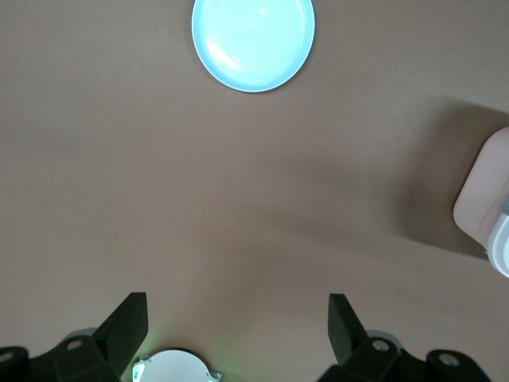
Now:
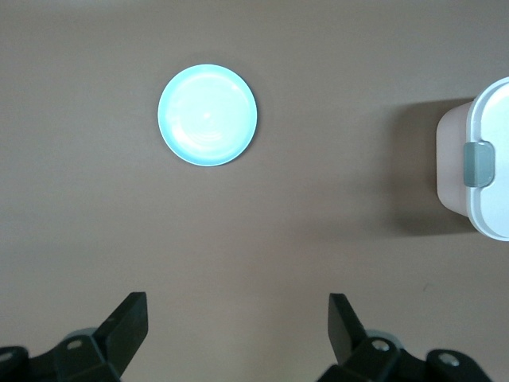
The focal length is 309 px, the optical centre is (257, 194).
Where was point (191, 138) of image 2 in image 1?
[224, 47]
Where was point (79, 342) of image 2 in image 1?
on the gripper
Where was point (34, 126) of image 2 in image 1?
out of view
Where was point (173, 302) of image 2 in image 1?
[143, 222]
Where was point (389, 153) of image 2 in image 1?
[426, 149]
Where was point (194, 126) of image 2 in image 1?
[233, 34]
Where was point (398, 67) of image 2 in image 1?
[481, 57]
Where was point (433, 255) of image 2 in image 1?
[419, 264]
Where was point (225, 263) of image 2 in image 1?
[212, 201]
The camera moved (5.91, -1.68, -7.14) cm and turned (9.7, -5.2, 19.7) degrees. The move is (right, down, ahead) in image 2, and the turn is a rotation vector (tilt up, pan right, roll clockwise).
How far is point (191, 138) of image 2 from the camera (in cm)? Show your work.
Match in image 1: (224, 47)
Lens distortion: small
Corrected for the turn = (224, 47) rotated by (-9.7, 5.2, -19.7) degrees = (217, 121)
Parallax in x = 217 - 191 = 26 px
Pixels from centre = 217 - 257 = -40 px
Depth = (focal length * move right - pixels from centre * move ahead) / parallax = (309 * 5.91 - (-40) * (-7.14)) / 26 = (1826.19 - 285.6) / 26 = 1540.59 / 26 = 59.3 cm
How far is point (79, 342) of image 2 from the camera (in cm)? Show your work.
Match in image 1: it moves with the camera, so can't triangulate
Depth by eye: about 10.5 cm
